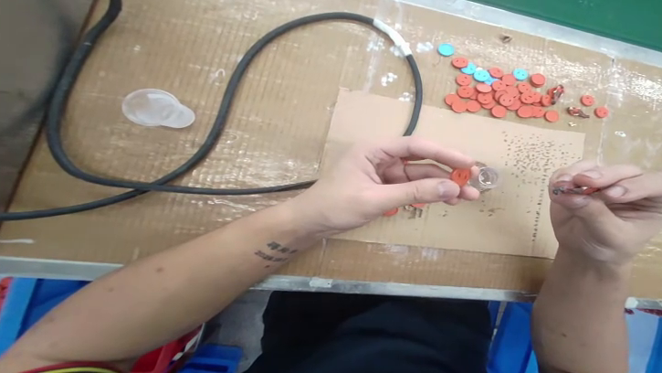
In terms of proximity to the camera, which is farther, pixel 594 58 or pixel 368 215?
pixel 594 58

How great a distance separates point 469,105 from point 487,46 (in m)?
0.10

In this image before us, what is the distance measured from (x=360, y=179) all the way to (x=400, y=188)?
31mm

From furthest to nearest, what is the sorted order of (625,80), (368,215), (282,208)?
(625,80), (282,208), (368,215)

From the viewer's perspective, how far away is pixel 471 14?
27.5cm

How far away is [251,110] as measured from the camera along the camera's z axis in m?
0.30

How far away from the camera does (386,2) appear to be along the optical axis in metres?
0.28

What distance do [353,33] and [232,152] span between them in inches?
7.79

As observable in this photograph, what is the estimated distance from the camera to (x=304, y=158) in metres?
0.29

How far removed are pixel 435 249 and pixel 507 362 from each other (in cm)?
43.5

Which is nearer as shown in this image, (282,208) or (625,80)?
(282,208)

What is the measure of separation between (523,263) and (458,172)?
214 mm

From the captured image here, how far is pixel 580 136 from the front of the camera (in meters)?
0.27

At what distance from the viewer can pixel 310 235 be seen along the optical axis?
0.723 ft

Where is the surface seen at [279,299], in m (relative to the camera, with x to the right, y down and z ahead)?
(-0.068, 0.220, 0.479)

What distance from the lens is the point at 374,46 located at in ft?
0.93

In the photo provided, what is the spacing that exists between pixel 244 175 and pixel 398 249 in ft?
0.58

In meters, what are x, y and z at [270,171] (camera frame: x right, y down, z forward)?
(-0.053, -0.019, 0.295)

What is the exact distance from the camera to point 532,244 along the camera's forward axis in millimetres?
276

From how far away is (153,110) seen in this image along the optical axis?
0.889ft

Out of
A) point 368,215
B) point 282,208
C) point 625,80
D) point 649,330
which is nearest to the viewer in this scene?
point 368,215

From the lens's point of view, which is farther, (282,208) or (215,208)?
(215,208)

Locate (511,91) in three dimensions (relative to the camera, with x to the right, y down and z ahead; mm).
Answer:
(196, -139, 267)
